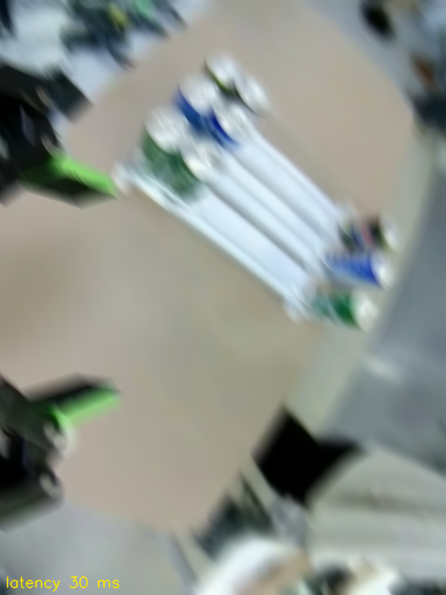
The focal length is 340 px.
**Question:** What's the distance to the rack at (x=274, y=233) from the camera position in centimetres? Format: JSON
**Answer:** {"answer_cm": 57.1}

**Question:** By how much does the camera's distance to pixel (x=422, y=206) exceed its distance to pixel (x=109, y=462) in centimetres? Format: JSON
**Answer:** {"answer_cm": 157.1}

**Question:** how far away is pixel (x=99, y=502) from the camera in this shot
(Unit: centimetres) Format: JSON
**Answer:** {"answer_cm": 47.4}

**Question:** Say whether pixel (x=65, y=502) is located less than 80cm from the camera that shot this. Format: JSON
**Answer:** {"answer": false}

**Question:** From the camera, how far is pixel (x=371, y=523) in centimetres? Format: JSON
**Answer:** {"answer_cm": 50.8}

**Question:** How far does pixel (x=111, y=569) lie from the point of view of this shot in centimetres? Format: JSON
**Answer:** {"answer_cm": 132.5}

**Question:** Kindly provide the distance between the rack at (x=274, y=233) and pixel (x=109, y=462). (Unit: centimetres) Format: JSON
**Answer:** {"answer_cm": 47.1}

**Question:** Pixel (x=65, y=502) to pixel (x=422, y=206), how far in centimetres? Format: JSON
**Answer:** {"answer_cm": 282.2}

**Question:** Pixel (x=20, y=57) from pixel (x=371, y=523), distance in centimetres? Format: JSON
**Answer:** {"answer_cm": 121.7}

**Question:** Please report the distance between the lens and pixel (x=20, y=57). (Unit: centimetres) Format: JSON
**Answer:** {"answer_cm": 51.7}

